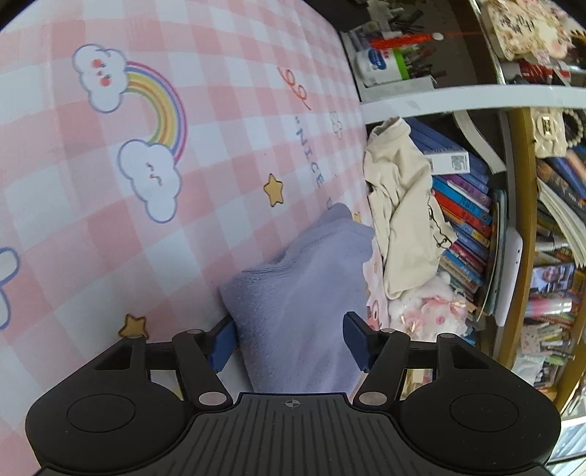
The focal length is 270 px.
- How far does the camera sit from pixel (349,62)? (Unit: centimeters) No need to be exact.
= 46
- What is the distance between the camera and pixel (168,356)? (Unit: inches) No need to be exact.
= 3
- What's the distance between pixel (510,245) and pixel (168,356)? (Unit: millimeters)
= 575
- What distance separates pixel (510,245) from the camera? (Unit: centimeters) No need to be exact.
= 41
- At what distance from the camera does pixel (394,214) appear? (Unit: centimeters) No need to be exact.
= 45
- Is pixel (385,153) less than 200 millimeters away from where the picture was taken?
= No
